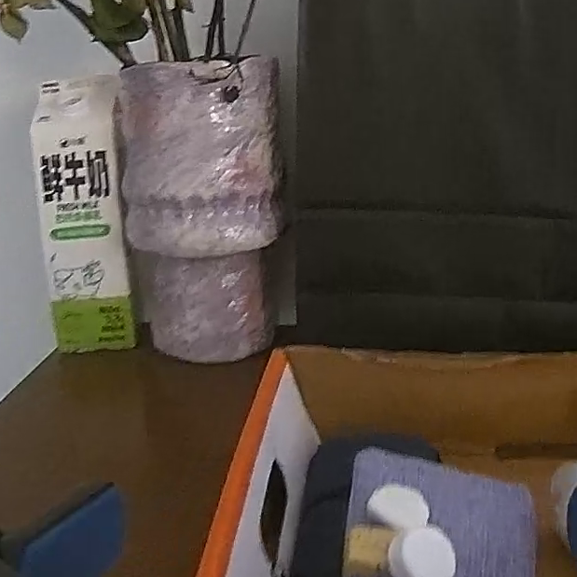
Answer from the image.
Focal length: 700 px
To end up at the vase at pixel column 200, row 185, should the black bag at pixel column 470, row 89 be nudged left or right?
Left.
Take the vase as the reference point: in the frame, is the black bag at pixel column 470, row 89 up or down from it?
Up.
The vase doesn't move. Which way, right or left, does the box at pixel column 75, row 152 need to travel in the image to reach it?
Right.
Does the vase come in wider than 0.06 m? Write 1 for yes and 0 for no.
1
